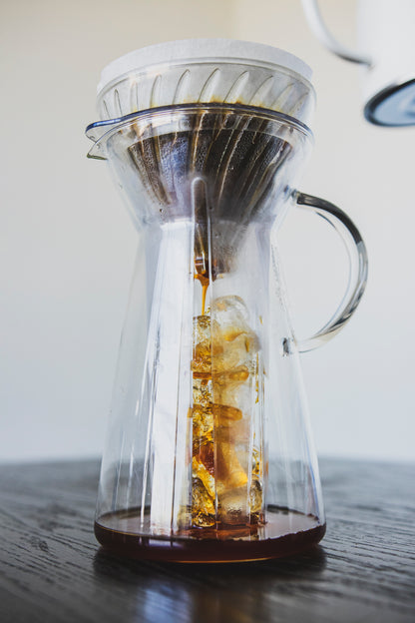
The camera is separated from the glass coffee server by 44.5 cm.
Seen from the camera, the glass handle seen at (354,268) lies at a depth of 48.2 cm.
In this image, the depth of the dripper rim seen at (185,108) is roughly 42.9 cm.
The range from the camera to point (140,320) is 46.4 cm.
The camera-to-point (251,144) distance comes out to 43.6 cm.
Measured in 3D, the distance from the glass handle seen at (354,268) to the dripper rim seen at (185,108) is 12.5 cm.
